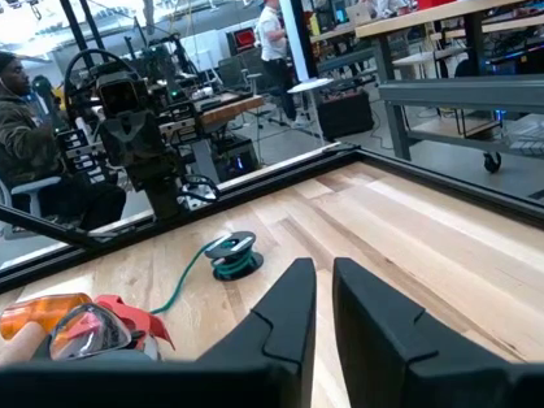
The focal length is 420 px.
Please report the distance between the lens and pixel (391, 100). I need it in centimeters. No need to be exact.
211cm
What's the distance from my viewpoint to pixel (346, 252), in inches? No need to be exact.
19in
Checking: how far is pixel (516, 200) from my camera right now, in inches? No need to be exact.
18in
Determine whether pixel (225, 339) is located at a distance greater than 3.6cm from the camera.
Yes
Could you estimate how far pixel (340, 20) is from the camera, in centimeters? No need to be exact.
552cm
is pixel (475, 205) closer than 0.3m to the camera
No
